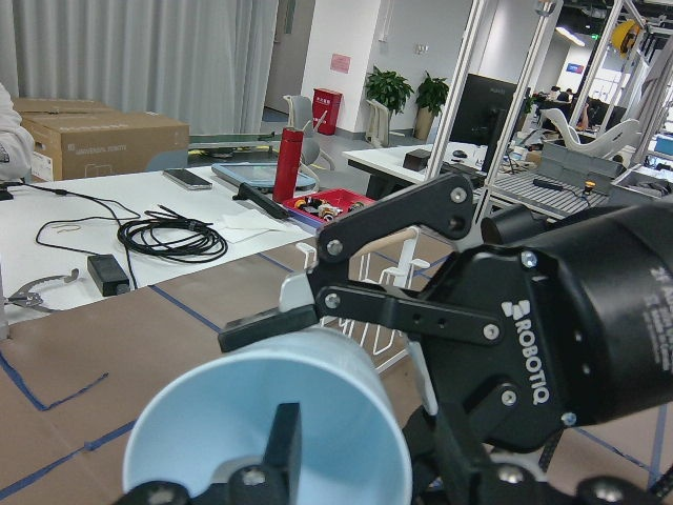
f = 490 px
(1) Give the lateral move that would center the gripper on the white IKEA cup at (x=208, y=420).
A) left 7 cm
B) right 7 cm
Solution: A
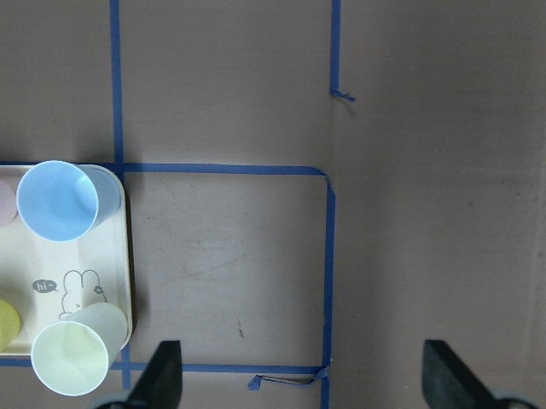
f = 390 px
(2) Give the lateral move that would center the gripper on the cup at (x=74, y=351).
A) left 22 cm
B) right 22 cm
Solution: A
